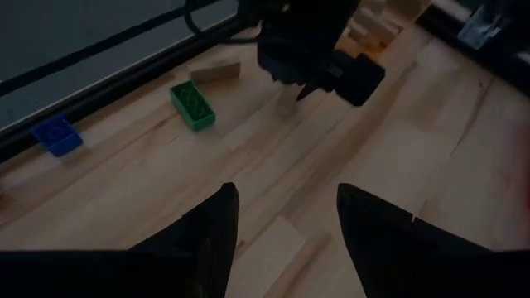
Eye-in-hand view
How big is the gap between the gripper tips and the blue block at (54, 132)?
0.299 metres.
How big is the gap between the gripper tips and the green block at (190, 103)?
0.270 metres.
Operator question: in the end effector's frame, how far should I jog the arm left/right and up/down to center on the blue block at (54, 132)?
0.240 metres left / 0.023 metres down.
